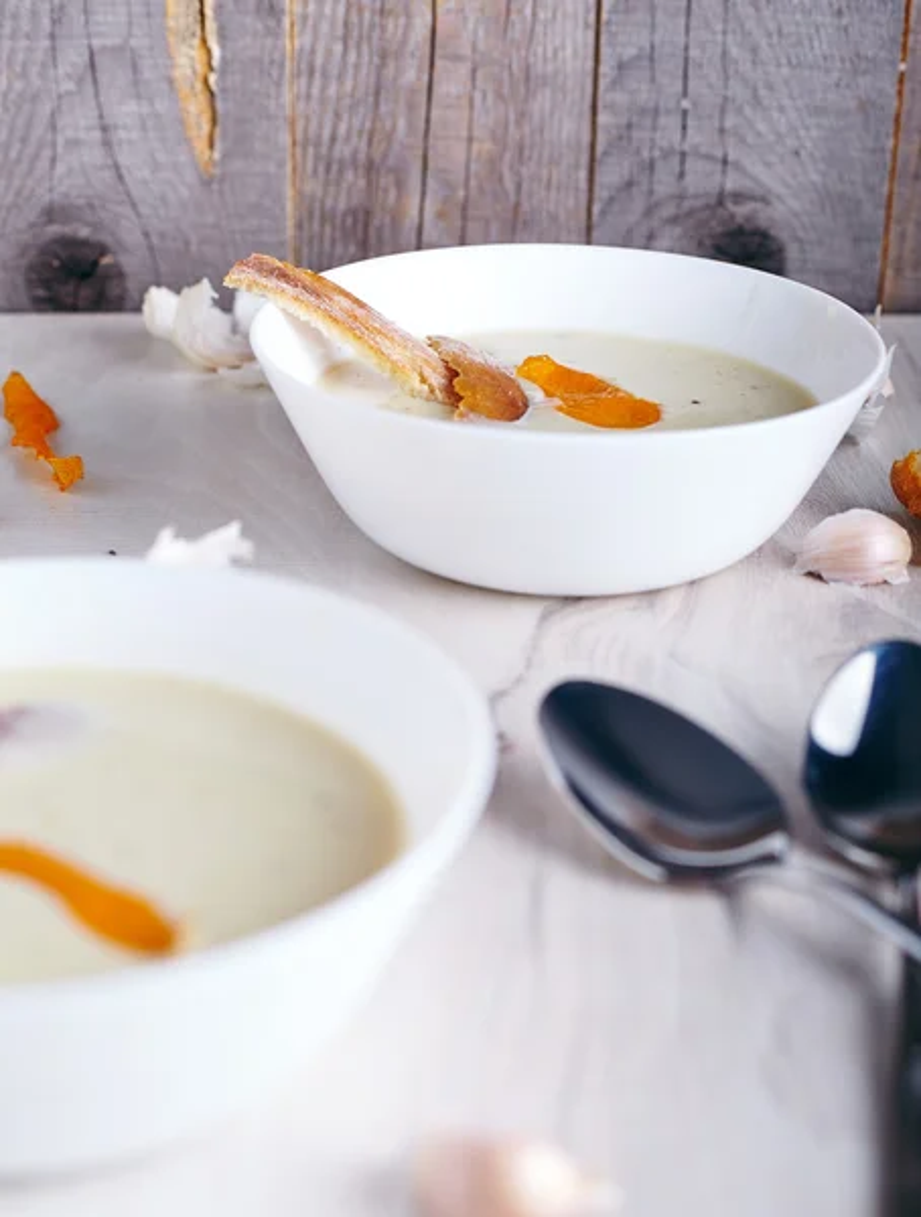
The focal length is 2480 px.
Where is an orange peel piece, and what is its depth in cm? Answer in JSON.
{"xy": [589, 396], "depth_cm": 67.3}
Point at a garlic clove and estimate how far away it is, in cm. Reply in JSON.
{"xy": [857, 548], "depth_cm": 64.6}
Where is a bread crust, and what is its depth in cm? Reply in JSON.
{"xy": [347, 325], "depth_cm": 65.6}
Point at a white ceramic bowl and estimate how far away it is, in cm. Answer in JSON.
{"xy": [581, 477], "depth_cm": 59.5}
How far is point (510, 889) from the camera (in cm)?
52.9
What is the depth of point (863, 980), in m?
0.51
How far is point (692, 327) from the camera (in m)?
0.73
